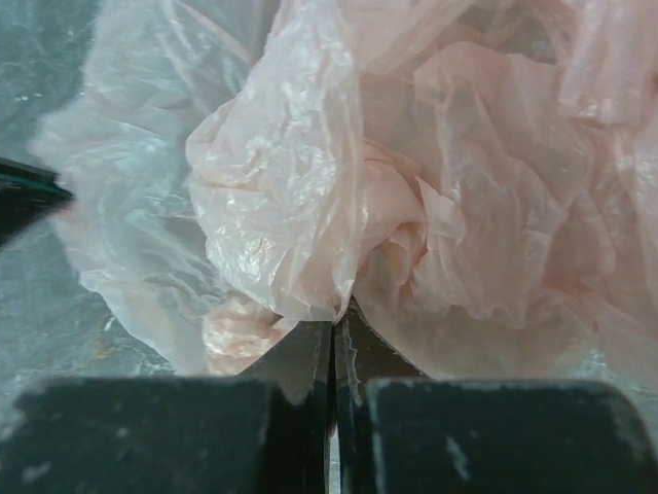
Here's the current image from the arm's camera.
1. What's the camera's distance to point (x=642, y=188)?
Close to 13.8 centimetres.
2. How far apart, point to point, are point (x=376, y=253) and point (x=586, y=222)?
Roughly 7.0 centimetres in a straight line.
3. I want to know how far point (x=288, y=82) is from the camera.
Roughly 13.7 centimetres.
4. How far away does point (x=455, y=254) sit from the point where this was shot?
Looks like 14.0 centimetres.
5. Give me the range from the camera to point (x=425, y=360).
Somewhere near 15.2 centimetres.
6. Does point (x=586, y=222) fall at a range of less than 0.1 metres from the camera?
No.
